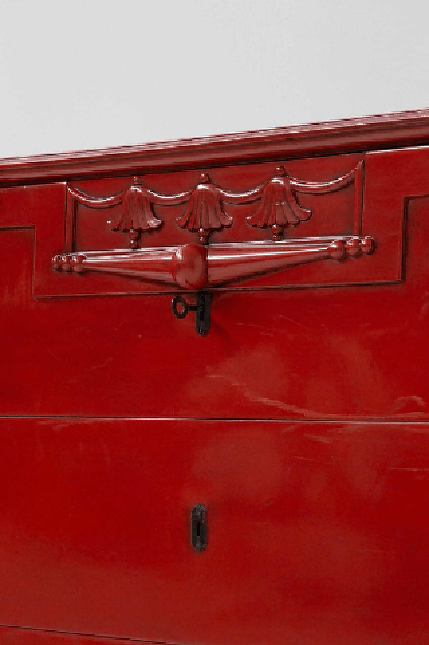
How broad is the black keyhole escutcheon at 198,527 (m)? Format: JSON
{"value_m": 0.014}
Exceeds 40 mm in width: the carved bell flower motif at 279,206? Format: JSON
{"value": true}
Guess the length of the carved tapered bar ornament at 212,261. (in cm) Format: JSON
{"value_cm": 27.8}
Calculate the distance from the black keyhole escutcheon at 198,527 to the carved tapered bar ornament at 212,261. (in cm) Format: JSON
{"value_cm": 23.5}
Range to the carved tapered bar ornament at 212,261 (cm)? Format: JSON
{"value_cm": 98.8}
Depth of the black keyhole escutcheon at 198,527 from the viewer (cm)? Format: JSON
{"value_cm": 99.4}
